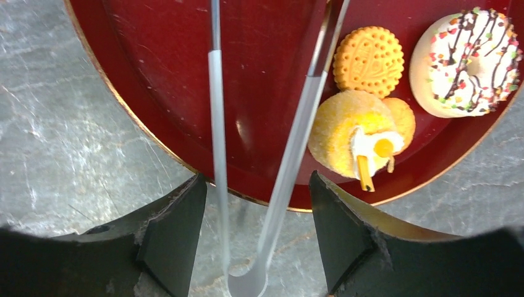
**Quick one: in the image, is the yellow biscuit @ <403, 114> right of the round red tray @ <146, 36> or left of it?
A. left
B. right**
B

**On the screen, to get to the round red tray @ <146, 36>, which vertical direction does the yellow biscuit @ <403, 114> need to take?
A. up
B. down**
A

